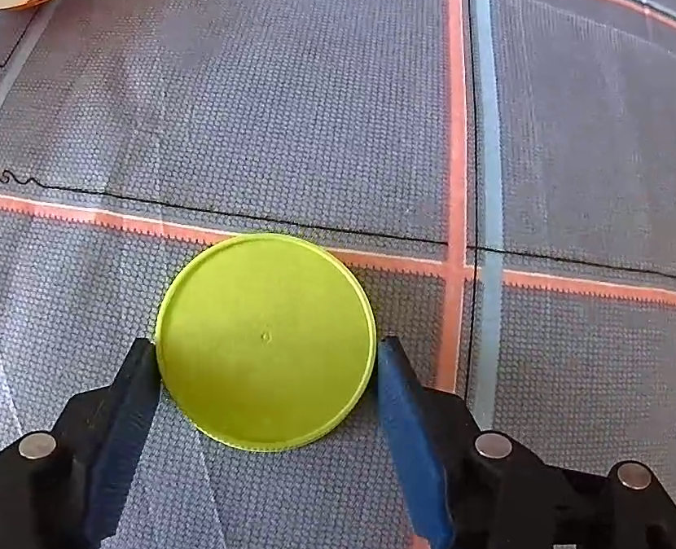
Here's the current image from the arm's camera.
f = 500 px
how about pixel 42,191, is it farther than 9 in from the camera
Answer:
no
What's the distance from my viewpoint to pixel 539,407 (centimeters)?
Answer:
13.4
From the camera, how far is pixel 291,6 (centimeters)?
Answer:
16.8
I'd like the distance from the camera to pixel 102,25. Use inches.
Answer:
6.2
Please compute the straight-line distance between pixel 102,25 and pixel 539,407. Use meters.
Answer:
0.200
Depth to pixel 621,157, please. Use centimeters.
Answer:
16.5
